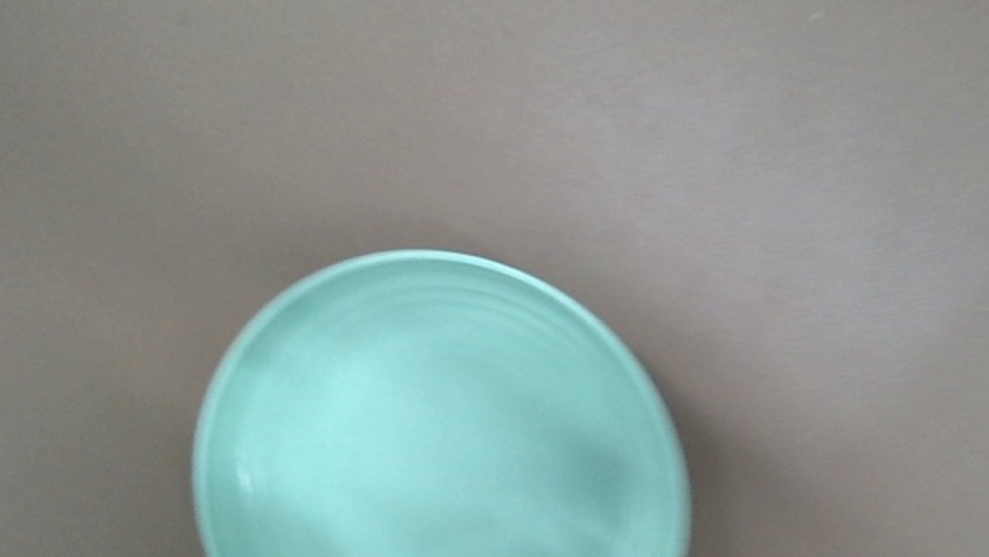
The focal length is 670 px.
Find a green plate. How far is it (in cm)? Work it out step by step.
Location: (424, 421)
Edges: (195, 495), (671, 426)
Span in the image = √((671 − 195)² + (495 − 426)²) = 481 px
True span ≈ 19.5 cm
Distance = focal length × true span / span in the image = 670 × 19.5 / 481 = 27.2 cm
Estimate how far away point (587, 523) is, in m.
0.276
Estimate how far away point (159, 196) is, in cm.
28.8
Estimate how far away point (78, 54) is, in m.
0.284
